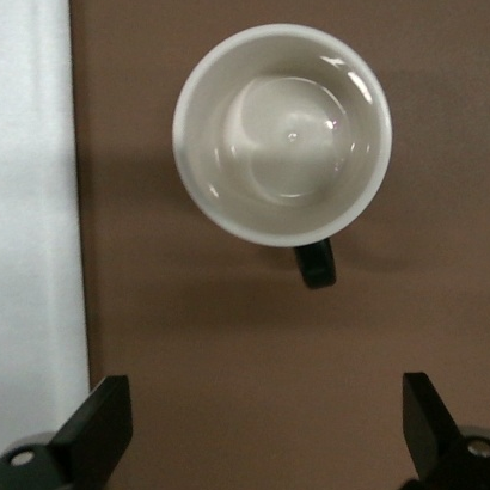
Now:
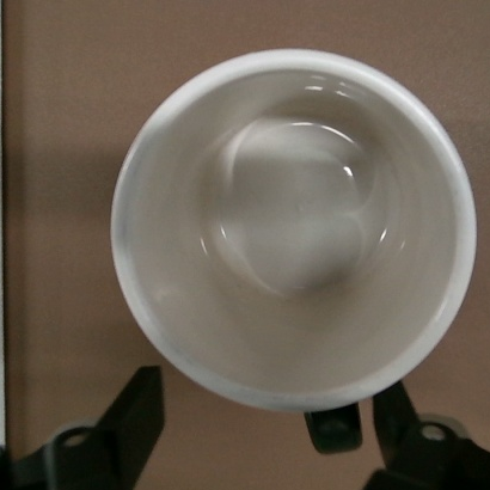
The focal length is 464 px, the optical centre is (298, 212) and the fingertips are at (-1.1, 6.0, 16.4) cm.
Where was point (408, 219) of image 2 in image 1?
[364, 139]
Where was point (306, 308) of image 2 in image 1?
[298, 209]
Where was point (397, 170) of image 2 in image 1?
[357, 110]
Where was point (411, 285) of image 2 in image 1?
[365, 176]
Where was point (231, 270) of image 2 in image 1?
[244, 186]
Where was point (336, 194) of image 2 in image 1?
[316, 129]
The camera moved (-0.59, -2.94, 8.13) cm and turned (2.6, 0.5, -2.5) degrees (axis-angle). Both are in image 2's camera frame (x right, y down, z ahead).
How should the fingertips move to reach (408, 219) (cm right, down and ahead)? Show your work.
Same point in image 1: (364, 139)
Lens distortion: small
Without the rotation = (364, 139) rotated by (-2.6, -0.5, 2.5) degrees = (362, 163)
Disparity in y = 163 - 219 = -56 px
Pixels from centre = 163 - 212 = -49 px
Depth = (focal length × move down - pixels from centre × move ahead) / disparity = (464 × (-2.94) - (-49) × 8.13) / (-56) = (-1364.16 - (-398.37)) / (-56) = -965.79 / (-56) = 17.2 cm
Right of the camera = (x - centre x) × depth / focal length = (408 - 298) × 17.2 / 464 = 4.1 cm
Down from the camera = (y - centre y) × depth / focal length = (219 - 212) × 17.2 / 464 = 0.3 cm
From the fingertips = (right, down, depth) - fingertips = (4.1, 0.3, 17.2) - (-1.1, 6.0, 16.4) = (5.2, -5.7, 0.8) cm
Between the fingers? no
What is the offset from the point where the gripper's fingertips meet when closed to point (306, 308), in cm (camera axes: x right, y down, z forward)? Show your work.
Same point in image 1: (298, 209)
Lens distortion: small
Without the rotation = (298, 209) rotated by (-2.6, -0.5, 2.5) degrees = (294, 230)
Disparity in y = 230 - 308 = -78 px
Pixels from centre = 230 - 212 = 18 px
Depth = (focal length × move down - pixels from centre × move ahead) / disparity = (464 × (-2.94) - 18 × 8.13) / (-78) = (-1364.16 - 146.34) / (-78) = -1510.5 / (-78) = 19.4 cm
Right of the camera = (x - centre x) × depth / focal length = (306 - 298) × 19.4 / 464 = 0.3 cm
Down from the camera = (y - centre y) × depth / focal length = (308 - 212) × 19.4 / 464 = 4.0 cm
From the fingertips = (right, down, depth) - fingertips = (0.3, 4.0, 19.4) - (-1.1, 6.0, 16.4) = (1.4, -2.0, 3.0) cm
Between the fingers? no
